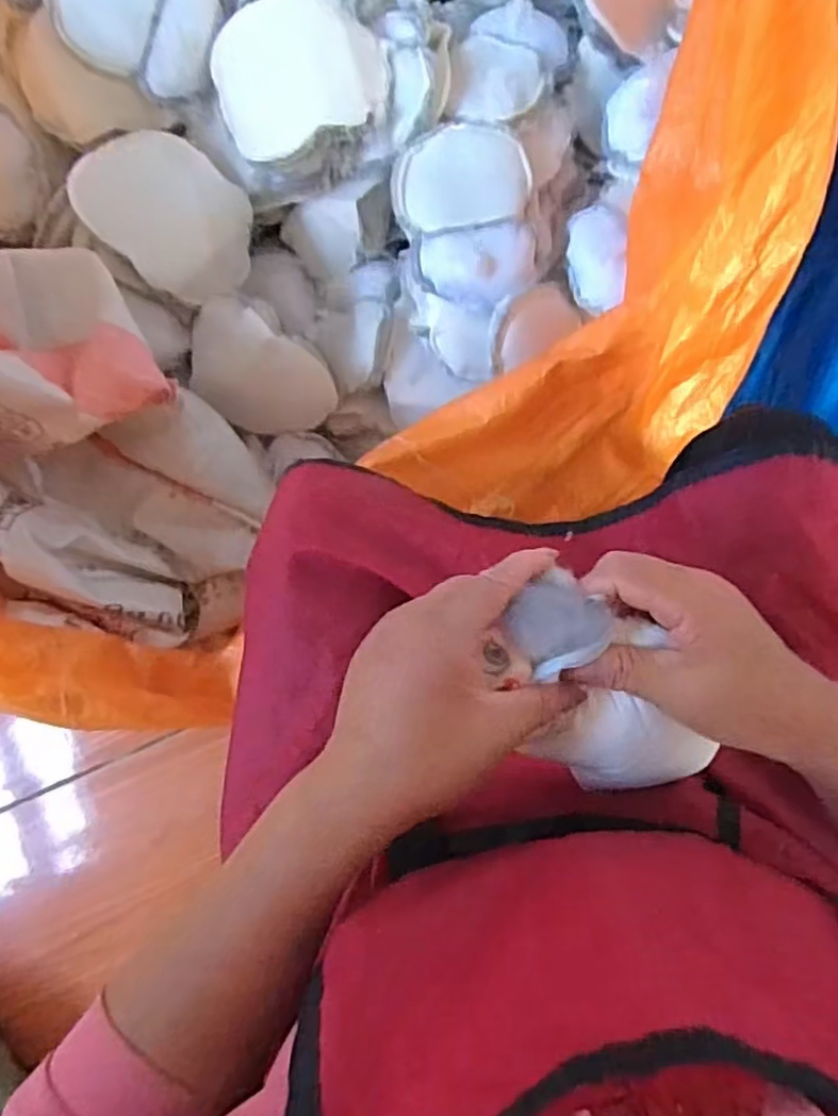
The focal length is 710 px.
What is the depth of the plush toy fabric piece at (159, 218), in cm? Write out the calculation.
Edges: (89, 152), (239, 290)
Real size ≈ 21.9 cm
Apparent size = √((239 − 89)² + (290 − 152)²) = 204 px
Depth = focal length × real size ÷ apparent size = 710 × 21.9 ÷ 204 = 76.2 cm
